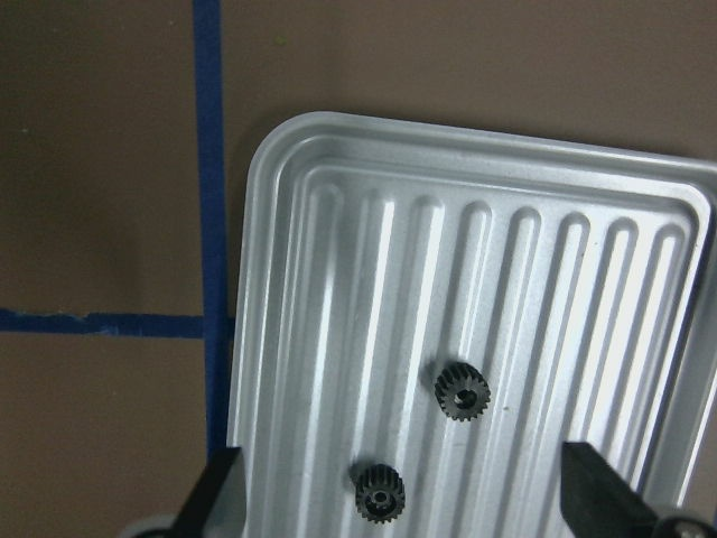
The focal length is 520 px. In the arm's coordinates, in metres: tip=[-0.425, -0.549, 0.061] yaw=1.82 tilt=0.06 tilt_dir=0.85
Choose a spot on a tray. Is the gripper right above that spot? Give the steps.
Tray: at (409, 249)
Spot straight below the gripper: (383, 379)
Error right in the picture ~ 0.011 m
Error up in the picture ~ 0.056 m
Picture right, in the arm's axes = (cos(yaw), sin(yaw)) = (cos(1.82), sin(1.82)) = (-0.247, 0.969)
Picture up, in the arm's axes = (-sin(yaw), cos(yaw)) = (-0.969, -0.247)
Move = error right * picture right + error up * picture up = 0.011 * (-0.247, 0.969) + 0.056 * (-0.969, -0.247) = (-0.057, -0.003) m
Goal = tip + move = (-0.425, -0.549) + (-0.057, -0.003) = (-0.482, -0.552) m
Distance to move = sqrt((-0.057)**2 + (-0.003)**2) = 0.057 m
Lined up (within 0.02 m)? 0.057 >= 0.02, so no
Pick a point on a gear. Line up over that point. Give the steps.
Gear: at (462, 387)
Spot straight below the gripper: (383, 379)
Error right in the picture ~ 0.031 m
Error up in the picture ~ 0.000 m
Picture right, in the arm's axes = (cos(yaw), sin(yaw)) = (cos(1.82), sin(1.82)) = (-0.247, 0.969)
Picture up, in the arm's axes = (-sin(yaw), cos(yaw)) = (-0.969, -0.247)
Move = error right * picture right + error up * picture up = 0.031 * (-0.247, 0.969) + 0.000 * (-0.969, -0.247) = (-0.008, 0.030) m
Goal = tip + move = (-0.425, -0.549) + (-0.008, 0.030) = (-0.433, -0.519) m
Distance to move = sqrt((-0.008)**2 + 0.030**2) = 0.031 m
Lined up already (within 0.02 m)? 0.031 >= 0.02, so no
